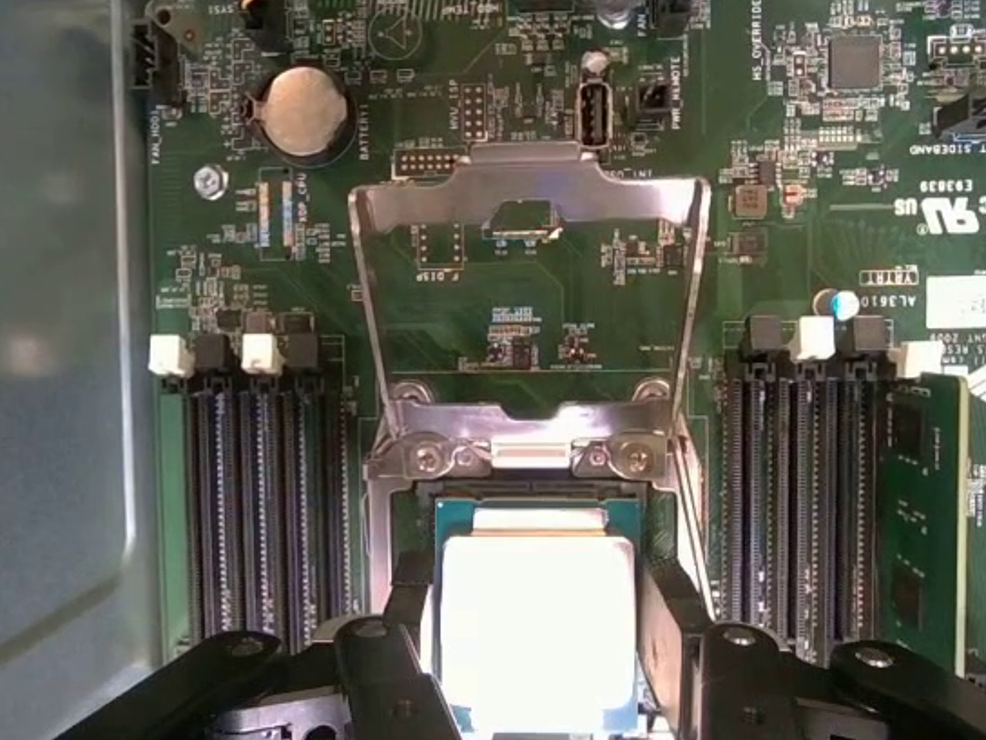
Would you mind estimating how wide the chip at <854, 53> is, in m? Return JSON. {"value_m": 0.011}
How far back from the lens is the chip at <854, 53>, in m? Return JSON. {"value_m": 0.156}
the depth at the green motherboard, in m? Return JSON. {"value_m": 0.157}
